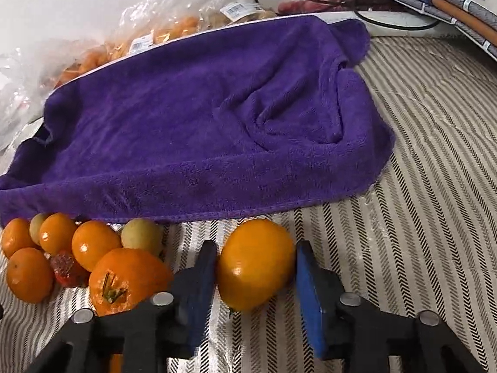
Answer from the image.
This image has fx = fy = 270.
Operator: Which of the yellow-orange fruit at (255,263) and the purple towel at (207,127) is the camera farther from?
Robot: the purple towel
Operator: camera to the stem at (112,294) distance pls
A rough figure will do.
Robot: approx. 10 cm
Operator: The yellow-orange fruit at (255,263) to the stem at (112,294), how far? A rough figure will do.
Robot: approx. 6 cm
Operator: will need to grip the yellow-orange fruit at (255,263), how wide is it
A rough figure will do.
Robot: approx. 4 cm
